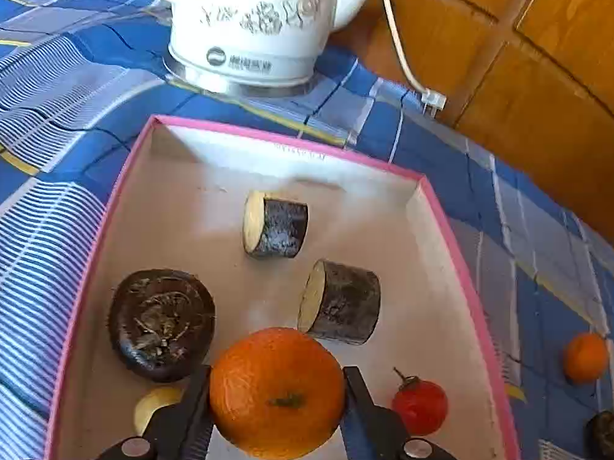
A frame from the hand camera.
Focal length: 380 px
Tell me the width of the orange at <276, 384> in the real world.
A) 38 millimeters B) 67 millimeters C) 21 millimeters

A

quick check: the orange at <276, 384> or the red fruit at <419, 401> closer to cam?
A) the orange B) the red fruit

A

